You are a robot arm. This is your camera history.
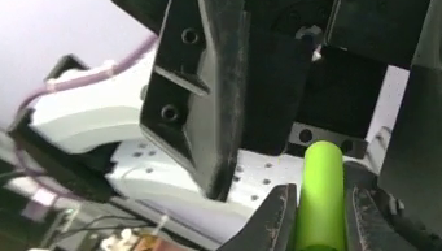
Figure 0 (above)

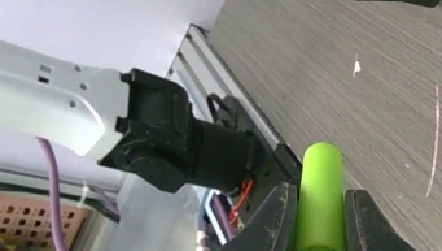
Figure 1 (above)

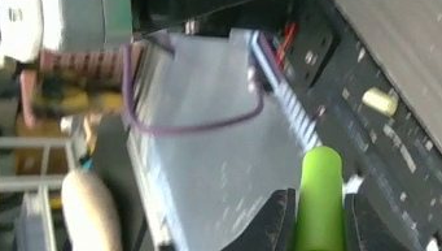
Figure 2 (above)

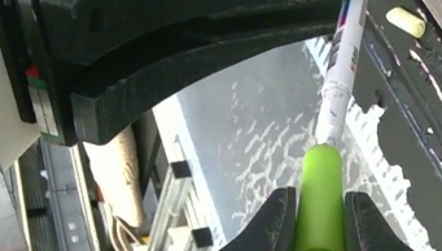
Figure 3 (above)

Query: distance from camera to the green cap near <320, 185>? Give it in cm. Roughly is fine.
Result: ~13 centimetres.
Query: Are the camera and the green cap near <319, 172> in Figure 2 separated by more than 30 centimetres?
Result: No.
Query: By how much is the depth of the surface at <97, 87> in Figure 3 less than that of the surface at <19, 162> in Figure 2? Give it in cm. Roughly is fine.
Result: 458 centimetres.
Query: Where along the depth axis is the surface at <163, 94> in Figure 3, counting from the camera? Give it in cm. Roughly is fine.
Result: ~21 centimetres.
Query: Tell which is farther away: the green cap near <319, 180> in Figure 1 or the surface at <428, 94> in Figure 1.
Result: The surface at <428, 94> in Figure 1.
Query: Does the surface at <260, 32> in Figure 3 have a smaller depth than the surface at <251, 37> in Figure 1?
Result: Yes.
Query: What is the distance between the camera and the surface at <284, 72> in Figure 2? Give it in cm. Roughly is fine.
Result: ~59 centimetres.
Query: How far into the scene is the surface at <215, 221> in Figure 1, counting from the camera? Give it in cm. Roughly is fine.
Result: ~60 centimetres.
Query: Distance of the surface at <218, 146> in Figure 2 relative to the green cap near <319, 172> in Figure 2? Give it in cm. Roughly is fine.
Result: ~61 centimetres.
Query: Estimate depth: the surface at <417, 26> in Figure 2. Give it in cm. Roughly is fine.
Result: ~41 centimetres.
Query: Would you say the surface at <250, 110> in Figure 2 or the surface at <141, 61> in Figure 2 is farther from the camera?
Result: The surface at <141, 61> in Figure 2.
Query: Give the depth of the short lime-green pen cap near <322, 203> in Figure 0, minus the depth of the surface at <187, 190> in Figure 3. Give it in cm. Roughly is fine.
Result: -75 centimetres.
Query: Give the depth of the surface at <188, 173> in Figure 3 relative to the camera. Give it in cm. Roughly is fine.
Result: ~86 centimetres.
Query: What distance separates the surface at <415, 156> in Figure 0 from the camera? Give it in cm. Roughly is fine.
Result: ~20 centimetres.
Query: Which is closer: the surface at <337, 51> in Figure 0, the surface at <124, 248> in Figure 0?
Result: The surface at <337, 51> in Figure 0.
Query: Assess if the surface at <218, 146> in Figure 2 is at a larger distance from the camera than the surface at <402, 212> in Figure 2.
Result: Yes.
